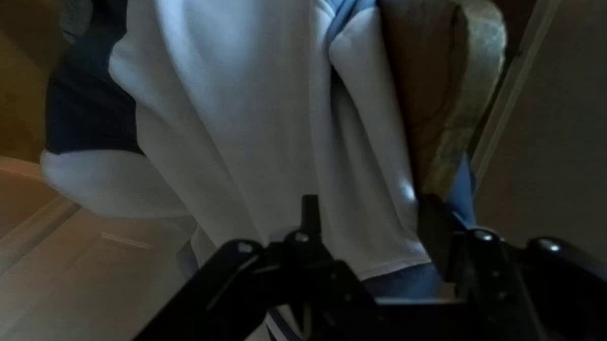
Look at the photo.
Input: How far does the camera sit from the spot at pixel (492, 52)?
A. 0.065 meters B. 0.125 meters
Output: B.
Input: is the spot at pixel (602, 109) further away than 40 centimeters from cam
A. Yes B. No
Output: A.
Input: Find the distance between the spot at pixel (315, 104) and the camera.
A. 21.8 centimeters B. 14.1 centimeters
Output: A.
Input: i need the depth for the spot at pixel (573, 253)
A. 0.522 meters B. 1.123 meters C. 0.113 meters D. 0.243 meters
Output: C.
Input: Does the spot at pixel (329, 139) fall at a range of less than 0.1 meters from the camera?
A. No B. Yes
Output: A.
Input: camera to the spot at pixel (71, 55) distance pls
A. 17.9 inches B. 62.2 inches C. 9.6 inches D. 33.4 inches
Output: A.
